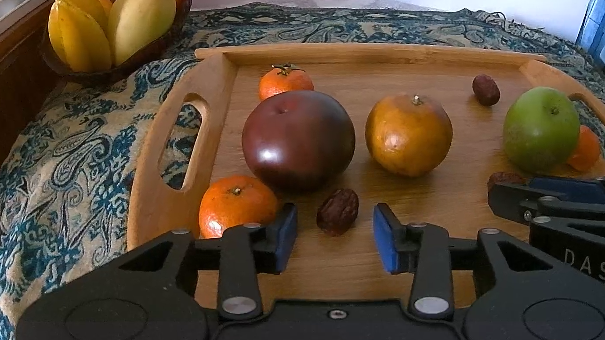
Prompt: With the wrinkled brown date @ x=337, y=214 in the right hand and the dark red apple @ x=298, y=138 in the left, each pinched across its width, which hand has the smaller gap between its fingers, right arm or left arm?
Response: right arm

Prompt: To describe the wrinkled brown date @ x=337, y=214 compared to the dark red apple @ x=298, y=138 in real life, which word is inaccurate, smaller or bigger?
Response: bigger

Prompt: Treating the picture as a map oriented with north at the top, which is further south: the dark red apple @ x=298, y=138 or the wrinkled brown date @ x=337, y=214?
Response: the wrinkled brown date

